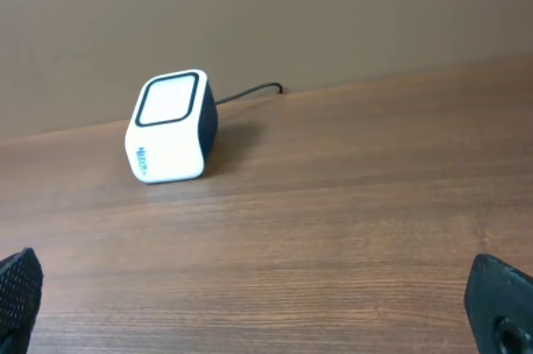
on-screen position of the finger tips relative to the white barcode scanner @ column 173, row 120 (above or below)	below
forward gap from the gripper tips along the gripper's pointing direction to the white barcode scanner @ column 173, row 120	14.7in
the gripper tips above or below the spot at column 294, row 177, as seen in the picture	below
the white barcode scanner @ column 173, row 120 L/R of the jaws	left
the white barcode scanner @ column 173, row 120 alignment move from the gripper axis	left 3.6in and down 5.6in
